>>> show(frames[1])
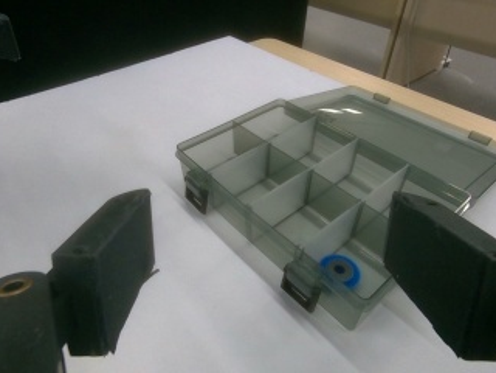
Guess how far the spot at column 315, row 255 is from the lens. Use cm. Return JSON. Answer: {"result_cm": 23.3}
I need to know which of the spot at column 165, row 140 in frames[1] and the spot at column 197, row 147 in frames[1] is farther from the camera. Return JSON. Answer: {"result": "spot at column 165, row 140 in frames[1]"}
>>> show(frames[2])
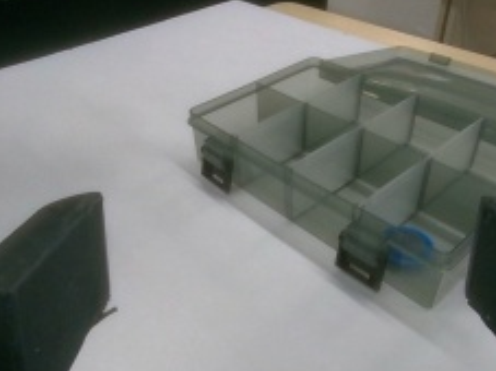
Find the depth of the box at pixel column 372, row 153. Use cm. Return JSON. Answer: {"result_cm": 30.3}
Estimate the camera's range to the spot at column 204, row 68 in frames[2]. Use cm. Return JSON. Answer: {"result_cm": 48.4}
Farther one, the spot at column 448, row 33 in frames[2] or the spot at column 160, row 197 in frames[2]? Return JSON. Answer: {"result": "spot at column 448, row 33 in frames[2]"}
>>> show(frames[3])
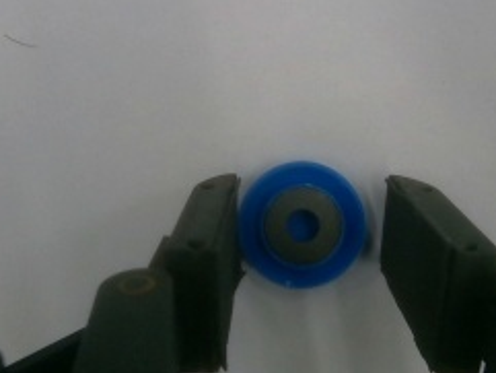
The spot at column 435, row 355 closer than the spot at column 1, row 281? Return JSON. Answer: {"result": true}
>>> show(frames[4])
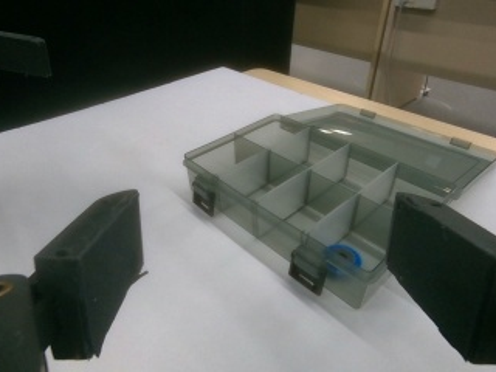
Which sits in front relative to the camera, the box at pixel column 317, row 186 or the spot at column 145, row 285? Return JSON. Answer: {"result": "spot at column 145, row 285"}
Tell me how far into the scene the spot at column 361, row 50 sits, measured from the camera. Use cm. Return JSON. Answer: {"result_cm": 164.9}
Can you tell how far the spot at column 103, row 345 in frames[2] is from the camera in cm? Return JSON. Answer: {"result_cm": 22.6}
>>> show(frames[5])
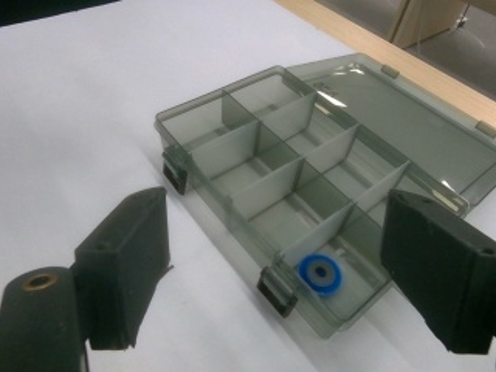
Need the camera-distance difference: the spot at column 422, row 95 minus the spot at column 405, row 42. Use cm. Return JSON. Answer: {"result_cm": -131.7}
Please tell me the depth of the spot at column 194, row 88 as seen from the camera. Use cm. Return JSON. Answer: {"result_cm": 35.0}
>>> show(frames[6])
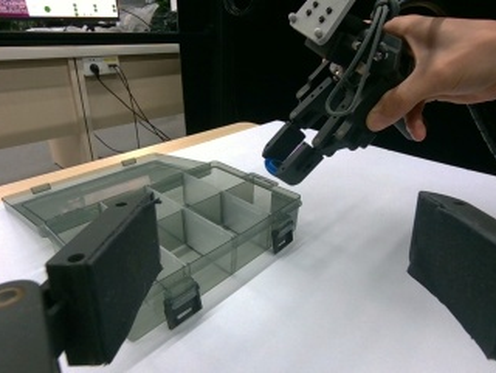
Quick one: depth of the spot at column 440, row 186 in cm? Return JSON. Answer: {"result_cm": 47.1}
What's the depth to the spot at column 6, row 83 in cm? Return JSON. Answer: {"result_cm": 102.3}
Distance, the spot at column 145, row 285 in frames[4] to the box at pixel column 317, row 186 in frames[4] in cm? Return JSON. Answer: {"result_cm": 16.2}
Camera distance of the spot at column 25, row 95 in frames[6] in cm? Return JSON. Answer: {"result_cm": 106.4}
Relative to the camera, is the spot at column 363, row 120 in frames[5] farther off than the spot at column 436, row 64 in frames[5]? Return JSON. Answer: {"result": false}
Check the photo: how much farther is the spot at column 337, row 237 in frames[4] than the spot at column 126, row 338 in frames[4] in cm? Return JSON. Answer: {"result_cm": 6.2}
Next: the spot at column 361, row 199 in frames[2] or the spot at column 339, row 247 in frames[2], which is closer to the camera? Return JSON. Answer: {"result": "spot at column 339, row 247 in frames[2]"}
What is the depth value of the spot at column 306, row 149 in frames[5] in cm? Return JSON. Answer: {"result_cm": 30.3}
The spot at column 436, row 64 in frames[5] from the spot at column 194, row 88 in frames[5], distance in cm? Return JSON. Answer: {"result_cm": 172.5}
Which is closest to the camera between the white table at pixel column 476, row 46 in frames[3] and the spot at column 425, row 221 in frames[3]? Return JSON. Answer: {"result": "spot at column 425, row 221 in frames[3]"}
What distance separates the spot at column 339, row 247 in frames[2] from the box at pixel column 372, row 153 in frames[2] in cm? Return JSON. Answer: {"result_cm": 8.2}
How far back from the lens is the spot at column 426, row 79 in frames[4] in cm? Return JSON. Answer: {"result_cm": 213.7}
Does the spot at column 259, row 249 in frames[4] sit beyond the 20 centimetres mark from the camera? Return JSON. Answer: {"result": true}
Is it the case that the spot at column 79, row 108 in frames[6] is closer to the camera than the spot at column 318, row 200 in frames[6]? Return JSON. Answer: {"result": false}
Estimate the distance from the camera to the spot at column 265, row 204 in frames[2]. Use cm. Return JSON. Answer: {"result_cm": 30.4}
